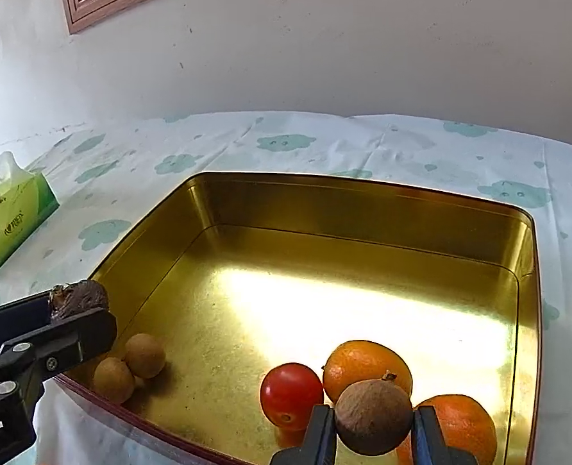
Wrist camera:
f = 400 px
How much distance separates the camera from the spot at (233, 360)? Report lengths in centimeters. 21.0
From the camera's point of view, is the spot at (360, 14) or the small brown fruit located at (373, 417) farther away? spot at (360, 14)
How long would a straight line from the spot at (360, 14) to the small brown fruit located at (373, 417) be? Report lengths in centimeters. 55.4
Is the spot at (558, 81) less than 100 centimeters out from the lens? Yes
